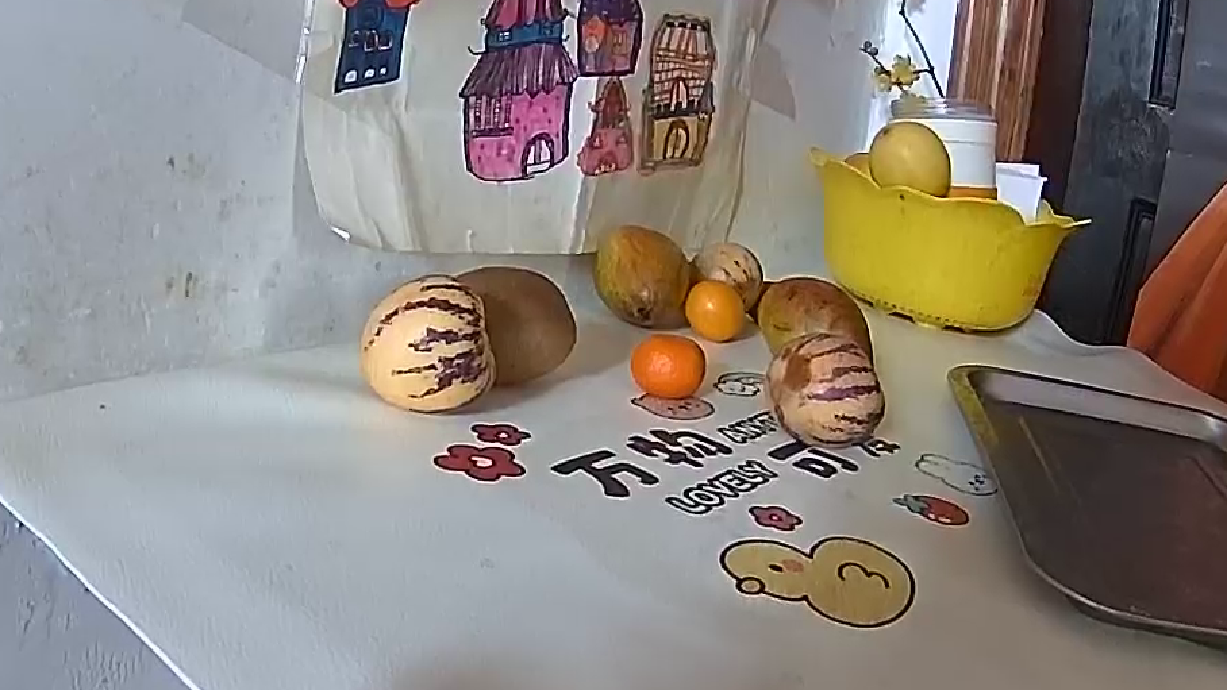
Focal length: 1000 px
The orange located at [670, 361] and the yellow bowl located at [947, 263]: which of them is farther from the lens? the yellow bowl
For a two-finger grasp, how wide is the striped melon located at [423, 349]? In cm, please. 4.8 cm
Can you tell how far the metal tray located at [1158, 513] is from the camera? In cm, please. 37.9 cm
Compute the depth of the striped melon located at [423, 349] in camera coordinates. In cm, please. 36.4 cm
